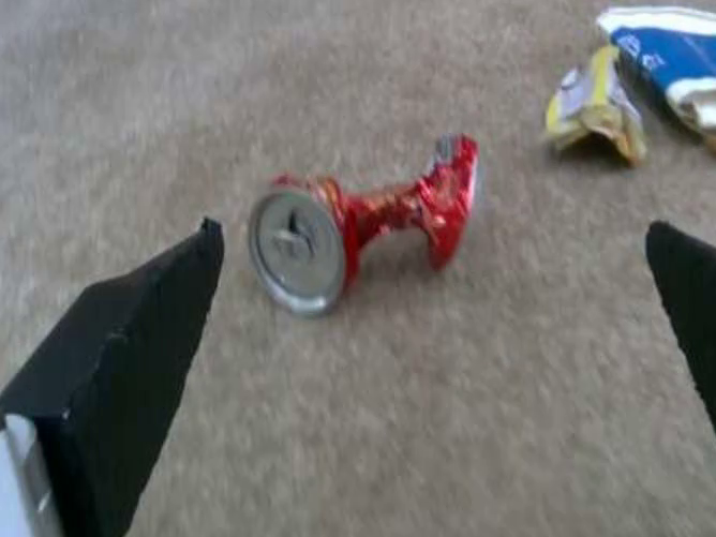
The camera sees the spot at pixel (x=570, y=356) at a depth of 26.1 centimetres.
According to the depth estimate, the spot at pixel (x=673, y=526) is 21.0 centimetres from the camera.
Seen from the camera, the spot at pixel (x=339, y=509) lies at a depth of 22.6 centimetres.
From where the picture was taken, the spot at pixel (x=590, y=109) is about 31.9 centimetres away.
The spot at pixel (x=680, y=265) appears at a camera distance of 10.8 centimetres.
